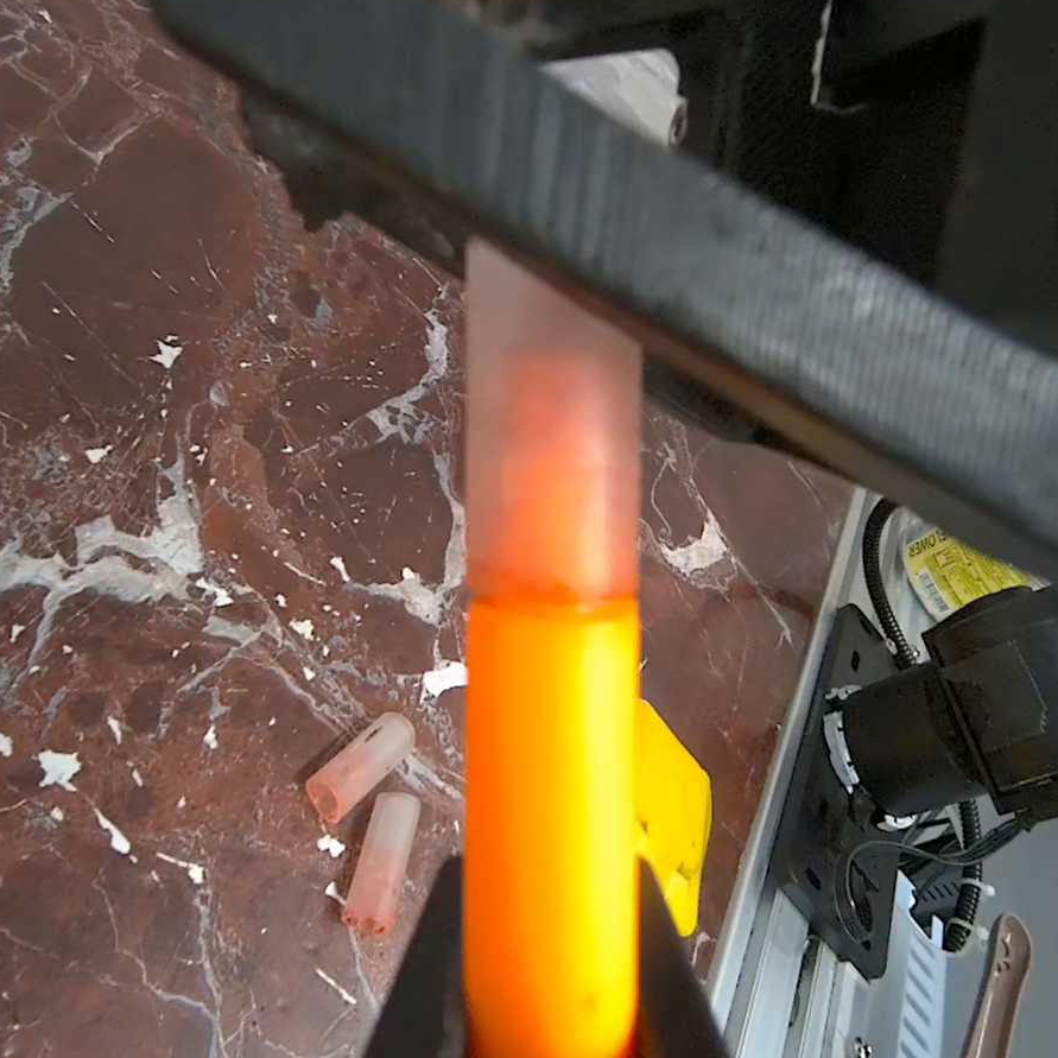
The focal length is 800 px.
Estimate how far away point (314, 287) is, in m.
0.37
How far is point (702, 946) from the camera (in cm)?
32.0
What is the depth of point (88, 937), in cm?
20.5
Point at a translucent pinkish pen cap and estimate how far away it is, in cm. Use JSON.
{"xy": [361, 764], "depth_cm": 25.8}
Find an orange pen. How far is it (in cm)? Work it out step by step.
Location: (527, 1056)
Edges: (467, 702), (634, 703)
Size in pixels = √((634 − 467)² + (703 − 702)²) = 167 px
Actual size ≈ 1.4 cm
Depth = focal length × actual size / size in pixels = 800 × 1.4 / 167 = 6.7 cm
